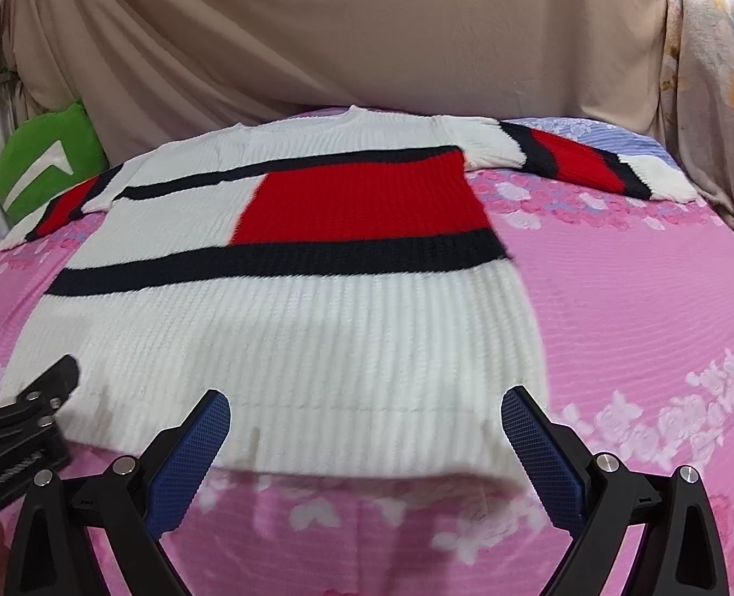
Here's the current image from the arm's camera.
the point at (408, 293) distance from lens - 198 millimetres
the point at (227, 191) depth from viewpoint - 313 millimetres
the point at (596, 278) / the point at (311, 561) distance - 250 millimetres
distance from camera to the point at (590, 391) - 151 millimetres
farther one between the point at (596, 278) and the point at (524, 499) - The point at (596, 278)
